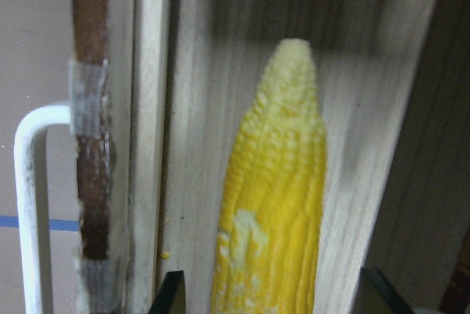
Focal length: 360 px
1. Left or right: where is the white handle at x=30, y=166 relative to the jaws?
Should be left.
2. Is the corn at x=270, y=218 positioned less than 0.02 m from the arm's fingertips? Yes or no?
No
